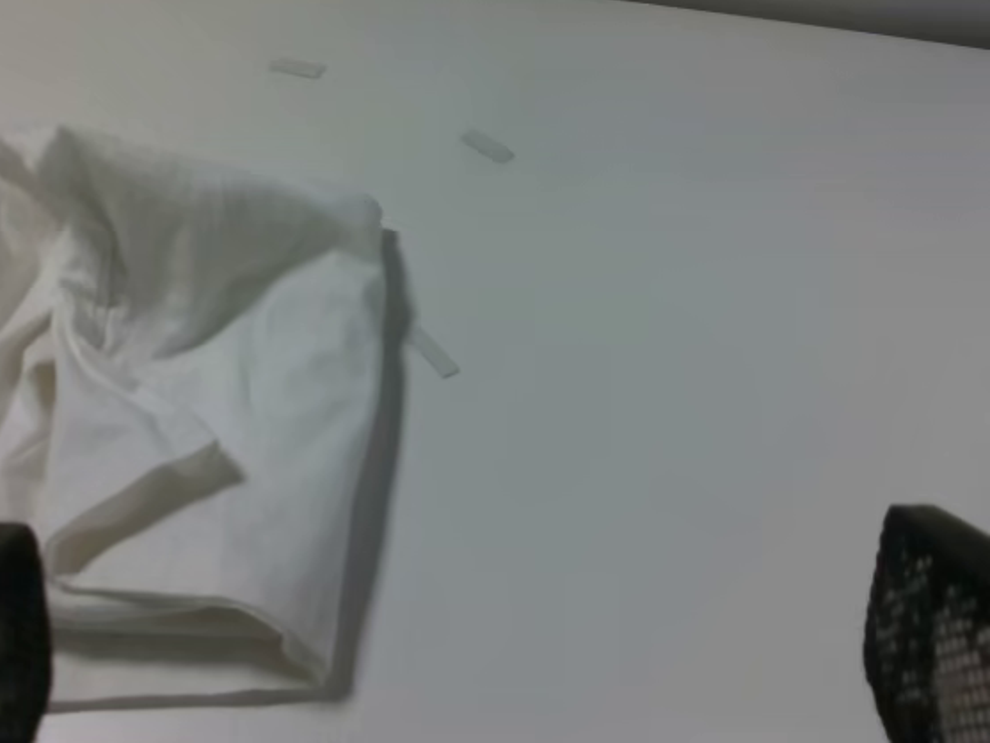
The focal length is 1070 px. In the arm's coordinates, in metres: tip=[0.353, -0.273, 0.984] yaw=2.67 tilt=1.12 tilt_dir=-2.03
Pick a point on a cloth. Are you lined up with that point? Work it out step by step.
Cloth: pixel (150, 386)
Going straight down, the gripper lands: below the picture
Error right in the picture ≈ -0.118 m
Error up in the picture ≈ 0.213 m
Picture right, in the arm's axes = (cos(yaw), sin(yaw)) = (cos(2.67), sin(2.67)) = (-0.891, 0.454)
Picture up, in the arm's axes = (-sin(yaw), cos(yaw)) = (-0.454, -0.891)
Move = error right × picture right + error up × picture up = -0.118 × (-0.891, 0.454) + 0.213 × (-0.454, -0.891) = (0.008, -0.243) m
Target = tip + move = (0.353, -0.273) + (0.008, -0.243) = (0.361, -0.516) m
Distance to move = √(0.008² + (-0.243)²) = 0.243 m
Lined up (within 0.02 m)? 0.243 ≥ 0.02, so no
